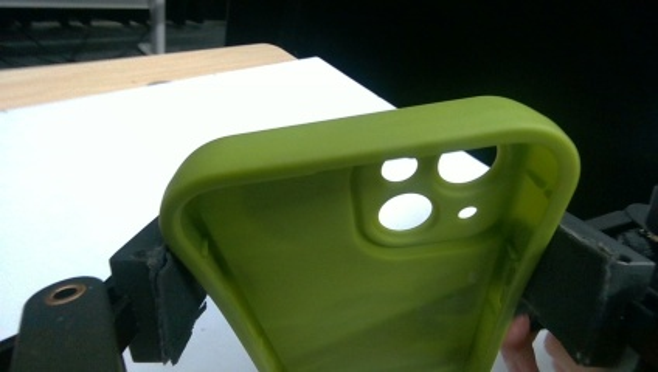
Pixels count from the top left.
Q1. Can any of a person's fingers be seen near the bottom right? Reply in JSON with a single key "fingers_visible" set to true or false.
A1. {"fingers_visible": true}

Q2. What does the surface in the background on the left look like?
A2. It is a flat white surface with a light wood-coloured strip along its far edge.

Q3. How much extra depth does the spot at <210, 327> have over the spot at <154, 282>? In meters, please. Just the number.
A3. 0.129

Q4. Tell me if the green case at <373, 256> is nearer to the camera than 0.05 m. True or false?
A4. false

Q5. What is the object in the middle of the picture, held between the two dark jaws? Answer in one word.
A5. Case

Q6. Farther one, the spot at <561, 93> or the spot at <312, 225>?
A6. spot at <561, 93>

